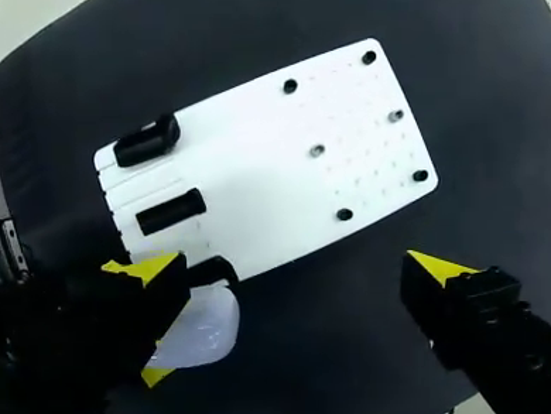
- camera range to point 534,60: 25.3 cm
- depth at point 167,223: 23.6 cm
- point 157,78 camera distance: 24.7 cm
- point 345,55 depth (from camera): 24.3 cm
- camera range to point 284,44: 24.7 cm
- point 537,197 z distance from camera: 27.0 cm
